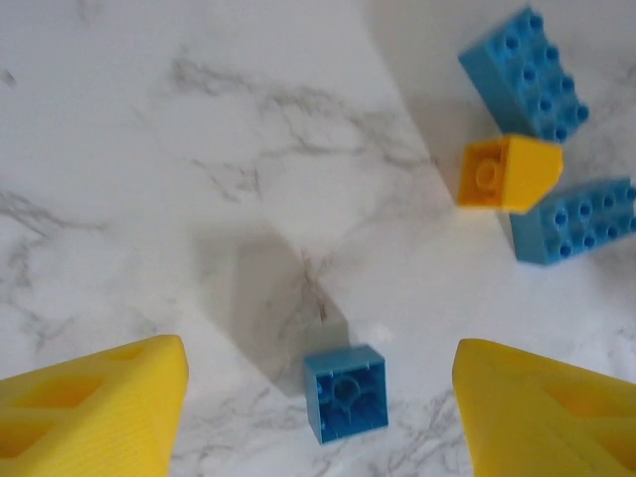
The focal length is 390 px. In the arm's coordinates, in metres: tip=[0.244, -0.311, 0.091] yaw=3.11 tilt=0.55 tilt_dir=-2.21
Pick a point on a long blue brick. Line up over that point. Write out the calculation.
Long blue brick: at (576, 222)
Where the gripper would land: (262, 291)
Gap right in the picture ≈ 0.154 m
Gap up in the picture ≈ 0.030 m
Picture right, in the arm's axes = (cos(yaw), sin(yaw)) = (cos(3.11), sin(3.11)) = (-1.000, 0.032)
Picture up, in the arm's axes = (-sin(yaw), cos(yaw)) = (-0.032, -1.000)
Move = gap right × picture right + gap up × picture up = 0.154 × (-1.000, 0.032) + 0.030 × (-0.032, -1.000) = (-0.155, -0.025) m
Goal = tip + move = (0.244, -0.311) + (-0.155, -0.025) = (0.089, -0.336) m
Distance to move = √((-0.155)² + (-0.025)²) = 0.157 m
Lined up before the move (within 0.02 m)? 0.157 ≥ 0.02, so no
